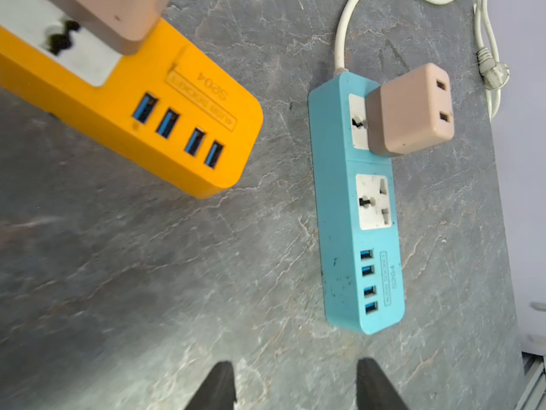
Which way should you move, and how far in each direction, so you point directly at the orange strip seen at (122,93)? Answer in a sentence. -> Correction is 2.5 inches to the left and 3.0 inches up.
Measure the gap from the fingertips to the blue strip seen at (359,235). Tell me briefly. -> Something like 4.2 inches.
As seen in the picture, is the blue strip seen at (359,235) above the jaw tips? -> Yes.
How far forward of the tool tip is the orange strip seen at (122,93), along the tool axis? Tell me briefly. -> Something like 2.2 inches.
